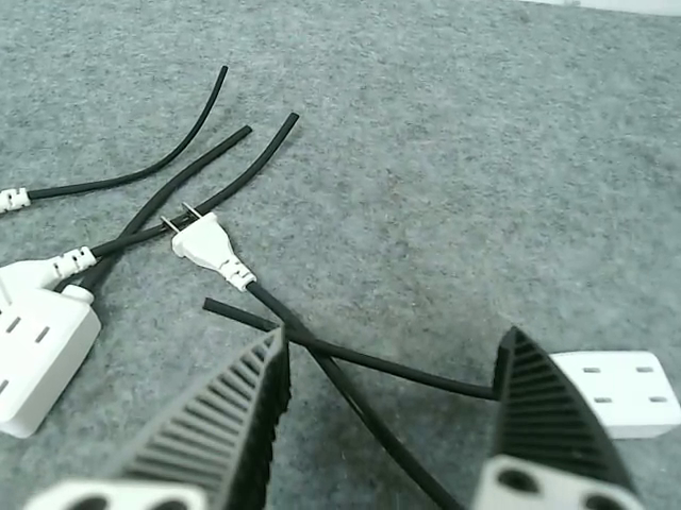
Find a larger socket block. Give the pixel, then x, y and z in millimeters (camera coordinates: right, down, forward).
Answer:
(37, 339), at (-107, 30, 171)

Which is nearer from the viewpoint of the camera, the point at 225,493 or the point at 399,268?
the point at 225,493

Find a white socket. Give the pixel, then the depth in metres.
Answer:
[623,392], 0.179 metres

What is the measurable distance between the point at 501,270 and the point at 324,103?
0.149 meters

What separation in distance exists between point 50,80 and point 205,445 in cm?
28.8

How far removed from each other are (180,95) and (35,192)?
0.103 metres

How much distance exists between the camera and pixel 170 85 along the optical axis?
11.56 inches

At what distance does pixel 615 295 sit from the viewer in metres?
0.229

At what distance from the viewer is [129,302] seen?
0.669ft

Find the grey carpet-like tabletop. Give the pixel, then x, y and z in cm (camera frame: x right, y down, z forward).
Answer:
[458,160], at (6.9, -5.4, 27.6)

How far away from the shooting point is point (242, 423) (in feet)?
0.285

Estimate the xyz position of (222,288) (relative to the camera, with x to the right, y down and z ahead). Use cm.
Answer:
(-5.1, 1.5, 21.2)

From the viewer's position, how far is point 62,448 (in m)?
0.168

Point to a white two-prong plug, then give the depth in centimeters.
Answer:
[208,242], 21.5 centimeters

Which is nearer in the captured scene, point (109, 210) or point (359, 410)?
point (359, 410)

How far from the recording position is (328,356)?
7.20 inches

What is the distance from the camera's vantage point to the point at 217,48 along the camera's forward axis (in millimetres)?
322

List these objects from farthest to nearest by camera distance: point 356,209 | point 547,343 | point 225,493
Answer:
point 356,209, point 547,343, point 225,493

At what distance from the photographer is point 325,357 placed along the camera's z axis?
18.2 cm

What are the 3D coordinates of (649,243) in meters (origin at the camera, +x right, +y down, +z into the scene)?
(0.162, -0.006, 0.250)
